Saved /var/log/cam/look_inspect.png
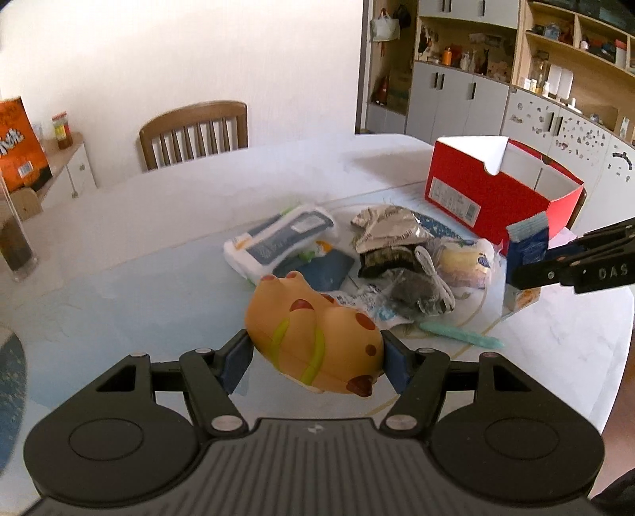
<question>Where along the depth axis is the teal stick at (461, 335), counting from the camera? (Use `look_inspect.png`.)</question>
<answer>26.5 cm.</answer>
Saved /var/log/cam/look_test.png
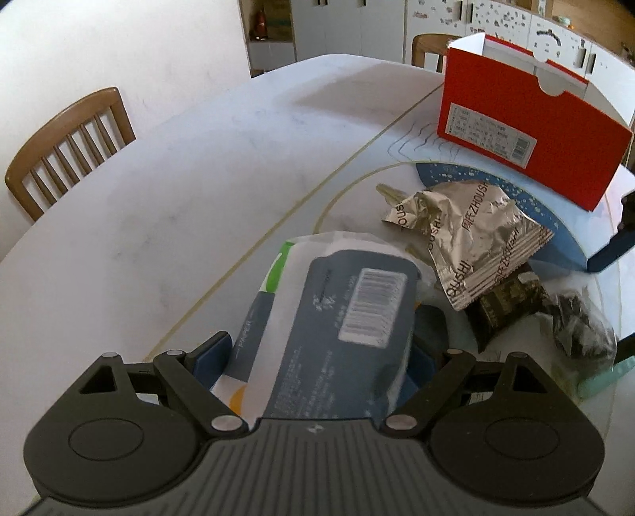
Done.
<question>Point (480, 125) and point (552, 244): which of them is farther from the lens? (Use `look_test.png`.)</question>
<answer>Point (480, 125).</answer>
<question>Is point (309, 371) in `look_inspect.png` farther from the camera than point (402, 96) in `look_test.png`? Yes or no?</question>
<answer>No.</answer>
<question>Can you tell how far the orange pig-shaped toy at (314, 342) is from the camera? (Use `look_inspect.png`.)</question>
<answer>11.3 cm.</answer>
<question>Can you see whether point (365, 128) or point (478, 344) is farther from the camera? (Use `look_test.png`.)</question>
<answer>Point (365, 128).</answer>
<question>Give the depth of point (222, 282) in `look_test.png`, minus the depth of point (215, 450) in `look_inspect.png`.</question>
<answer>15.4 cm.</answer>
